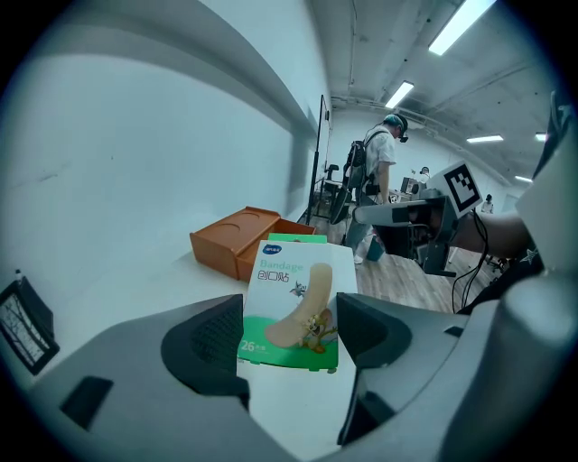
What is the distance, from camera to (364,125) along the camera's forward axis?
11.907 feet

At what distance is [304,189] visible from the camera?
7.972ft

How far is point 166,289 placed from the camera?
24.3 centimetres

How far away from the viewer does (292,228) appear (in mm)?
464

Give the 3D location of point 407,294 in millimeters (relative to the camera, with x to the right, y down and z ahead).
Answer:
(1304, 696, 1123)

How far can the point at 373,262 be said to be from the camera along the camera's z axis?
64.04 inches

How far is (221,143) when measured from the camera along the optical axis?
17.76 inches

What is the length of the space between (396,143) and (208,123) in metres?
5.96

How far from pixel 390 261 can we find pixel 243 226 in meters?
2.09

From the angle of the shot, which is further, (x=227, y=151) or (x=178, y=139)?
(x=227, y=151)

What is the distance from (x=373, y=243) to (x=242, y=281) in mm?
1766

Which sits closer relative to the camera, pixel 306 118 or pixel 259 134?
pixel 259 134

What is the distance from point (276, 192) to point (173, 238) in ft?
3.13

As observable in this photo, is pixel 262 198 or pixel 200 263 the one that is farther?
pixel 262 198

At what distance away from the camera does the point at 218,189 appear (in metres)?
0.52

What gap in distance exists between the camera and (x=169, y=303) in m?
0.21

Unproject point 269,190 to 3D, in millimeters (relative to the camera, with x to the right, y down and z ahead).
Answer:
(-143, -314, 1037)

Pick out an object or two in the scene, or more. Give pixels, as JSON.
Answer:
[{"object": "person", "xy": [377, 171]}]
